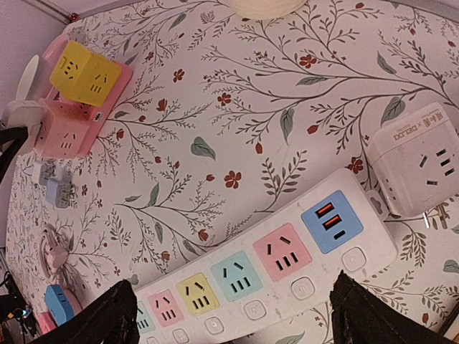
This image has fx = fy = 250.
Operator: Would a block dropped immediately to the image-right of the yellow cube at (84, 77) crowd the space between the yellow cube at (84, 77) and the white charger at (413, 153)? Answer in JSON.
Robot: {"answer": "yes"}
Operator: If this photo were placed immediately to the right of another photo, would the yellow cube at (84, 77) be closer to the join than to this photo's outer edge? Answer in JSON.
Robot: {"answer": "yes"}
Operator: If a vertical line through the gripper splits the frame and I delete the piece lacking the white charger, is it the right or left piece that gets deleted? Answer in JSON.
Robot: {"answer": "left"}
